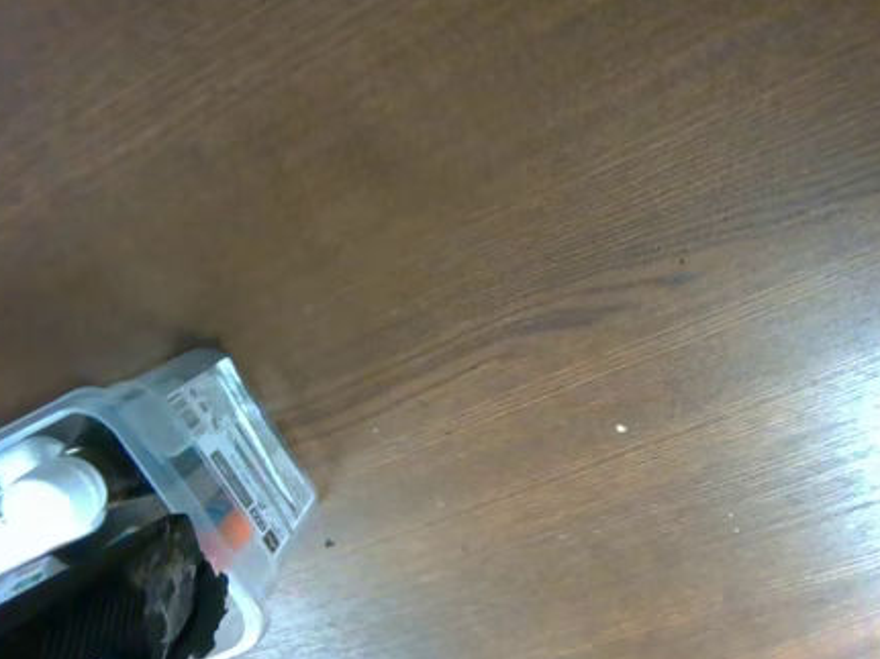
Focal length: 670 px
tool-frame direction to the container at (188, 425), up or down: down
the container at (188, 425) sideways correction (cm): left 15.1
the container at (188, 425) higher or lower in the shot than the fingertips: higher
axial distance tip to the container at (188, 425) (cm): 17.7
